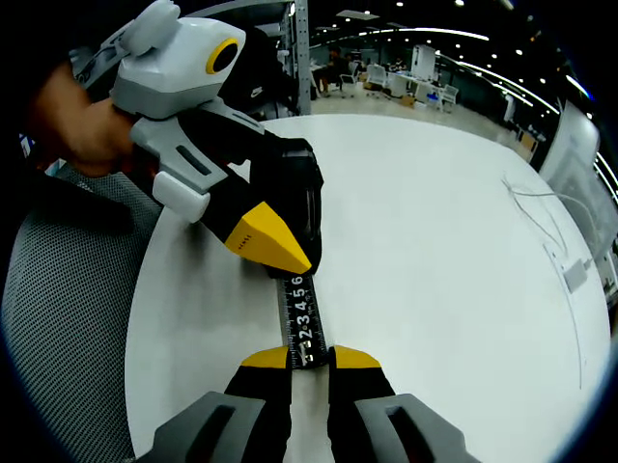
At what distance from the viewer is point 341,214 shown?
0.655 ft

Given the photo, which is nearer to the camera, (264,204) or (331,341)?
(264,204)

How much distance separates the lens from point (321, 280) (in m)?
0.16

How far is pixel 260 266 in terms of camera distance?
6.62 inches

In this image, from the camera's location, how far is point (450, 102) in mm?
2851

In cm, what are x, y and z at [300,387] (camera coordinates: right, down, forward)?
(-0.6, 9.2, 11.1)

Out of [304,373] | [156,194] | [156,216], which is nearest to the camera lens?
[156,194]

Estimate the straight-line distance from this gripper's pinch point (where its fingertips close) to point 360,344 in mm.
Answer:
31

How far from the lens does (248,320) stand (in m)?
0.14

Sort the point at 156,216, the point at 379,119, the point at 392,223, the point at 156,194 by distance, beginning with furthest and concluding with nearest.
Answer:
the point at 379,119
the point at 156,216
the point at 392,223
the point at 156,194

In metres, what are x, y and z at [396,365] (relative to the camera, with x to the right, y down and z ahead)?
(0.059, 0.082, 0.115)

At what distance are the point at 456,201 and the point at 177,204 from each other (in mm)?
292

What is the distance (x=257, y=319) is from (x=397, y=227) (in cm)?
15.3

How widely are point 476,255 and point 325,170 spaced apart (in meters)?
0.21

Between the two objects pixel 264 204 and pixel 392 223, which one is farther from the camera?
pixel 392 223

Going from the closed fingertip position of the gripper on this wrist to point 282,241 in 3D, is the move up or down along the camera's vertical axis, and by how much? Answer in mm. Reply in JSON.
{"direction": "up", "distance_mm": 64}

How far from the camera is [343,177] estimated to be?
23.7 cm

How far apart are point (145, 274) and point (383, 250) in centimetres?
24.1

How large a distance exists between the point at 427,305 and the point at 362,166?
194mm

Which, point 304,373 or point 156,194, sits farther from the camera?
point 304,373

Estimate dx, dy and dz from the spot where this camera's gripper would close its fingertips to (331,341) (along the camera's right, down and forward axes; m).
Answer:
(0.011, 0.003, 0.004)

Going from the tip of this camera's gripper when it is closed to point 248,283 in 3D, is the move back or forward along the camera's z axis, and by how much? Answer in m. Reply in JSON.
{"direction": "forward", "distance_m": 0.034}

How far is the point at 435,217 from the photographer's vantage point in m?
0.20

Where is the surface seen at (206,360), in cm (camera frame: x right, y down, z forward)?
(-7.7, 8.3, 12.0)

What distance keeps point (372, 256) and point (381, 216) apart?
5.2 centimetres

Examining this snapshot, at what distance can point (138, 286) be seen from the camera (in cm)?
15.5

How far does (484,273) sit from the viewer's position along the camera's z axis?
15.2cm
